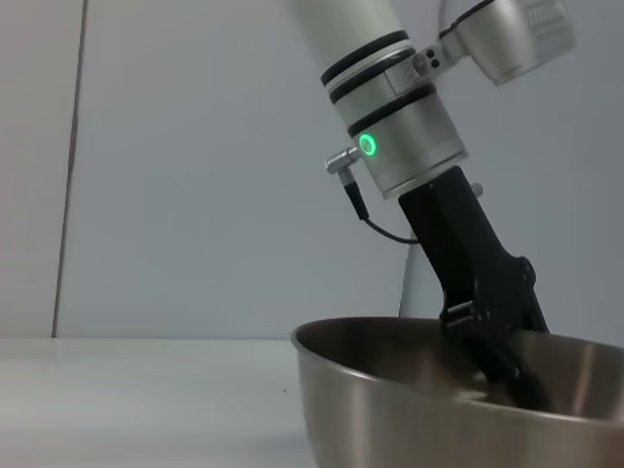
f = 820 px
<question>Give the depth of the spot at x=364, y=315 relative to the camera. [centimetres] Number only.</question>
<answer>89.4</answer>
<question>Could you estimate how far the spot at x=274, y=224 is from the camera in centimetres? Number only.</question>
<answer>83.2</answer>
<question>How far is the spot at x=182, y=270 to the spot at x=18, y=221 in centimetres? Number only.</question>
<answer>15.8</answer>
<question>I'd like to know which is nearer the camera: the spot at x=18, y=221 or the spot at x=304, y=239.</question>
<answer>spot at x=18, y=221</answer>
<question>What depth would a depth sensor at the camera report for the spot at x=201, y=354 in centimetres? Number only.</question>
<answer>78.2</answer>
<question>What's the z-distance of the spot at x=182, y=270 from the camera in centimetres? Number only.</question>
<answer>80.2</answer>
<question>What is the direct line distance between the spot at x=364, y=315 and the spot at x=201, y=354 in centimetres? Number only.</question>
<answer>19.9</answer>
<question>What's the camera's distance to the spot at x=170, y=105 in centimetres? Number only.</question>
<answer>76.7</answer>
